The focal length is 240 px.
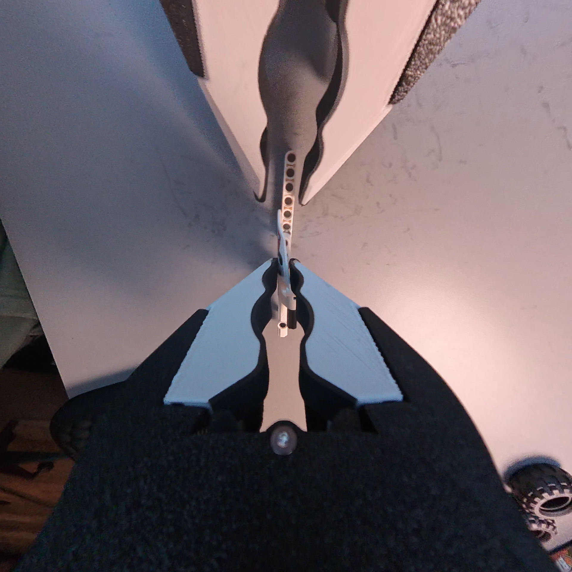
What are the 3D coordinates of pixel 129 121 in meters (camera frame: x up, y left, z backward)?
(0.097, 0.093, -0.142)

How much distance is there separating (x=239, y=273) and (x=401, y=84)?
0.135 m

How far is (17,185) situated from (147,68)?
0.382 ft

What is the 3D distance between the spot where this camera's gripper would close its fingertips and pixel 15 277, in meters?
0.209

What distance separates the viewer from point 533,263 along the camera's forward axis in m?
0.167

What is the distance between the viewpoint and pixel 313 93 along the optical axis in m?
0.134

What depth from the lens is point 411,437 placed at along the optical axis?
0.184 feet

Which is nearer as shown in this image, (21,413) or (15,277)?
(15,277)

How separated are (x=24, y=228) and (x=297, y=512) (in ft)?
0.784

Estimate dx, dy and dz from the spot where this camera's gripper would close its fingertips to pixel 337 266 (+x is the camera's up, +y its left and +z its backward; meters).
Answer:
(0.000, -0.037, -0.020)

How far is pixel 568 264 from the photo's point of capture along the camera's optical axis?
166 millimetres

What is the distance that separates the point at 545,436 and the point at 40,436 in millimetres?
1966

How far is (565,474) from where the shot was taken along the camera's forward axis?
0.758 ft

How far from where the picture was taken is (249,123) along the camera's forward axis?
0.312 ft

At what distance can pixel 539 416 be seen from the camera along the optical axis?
0.221 meters

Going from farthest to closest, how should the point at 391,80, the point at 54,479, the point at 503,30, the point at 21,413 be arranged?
the point at 54,479
the point at 21,413
the point at 503,30
the point at 391,80

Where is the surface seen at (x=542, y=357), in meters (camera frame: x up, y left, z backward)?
(-0.059, -0.209, -0.196)

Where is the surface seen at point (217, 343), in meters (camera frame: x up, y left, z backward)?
(-0.019, 0.023, -0.080)

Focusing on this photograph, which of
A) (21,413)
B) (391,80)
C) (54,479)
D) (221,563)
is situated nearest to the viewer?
(221,563)

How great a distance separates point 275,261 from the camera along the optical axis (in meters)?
0.136

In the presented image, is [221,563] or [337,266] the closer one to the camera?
[221,563]

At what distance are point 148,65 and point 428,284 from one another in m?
0.220

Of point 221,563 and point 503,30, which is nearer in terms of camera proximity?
point 221,563

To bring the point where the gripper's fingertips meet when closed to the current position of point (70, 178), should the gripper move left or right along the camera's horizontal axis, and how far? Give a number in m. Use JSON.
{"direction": "left", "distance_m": 0.140}

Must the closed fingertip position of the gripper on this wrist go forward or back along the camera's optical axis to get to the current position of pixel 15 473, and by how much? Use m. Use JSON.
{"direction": "forward", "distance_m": 1.126}

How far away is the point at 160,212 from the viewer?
0.162 meters

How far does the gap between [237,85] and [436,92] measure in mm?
116
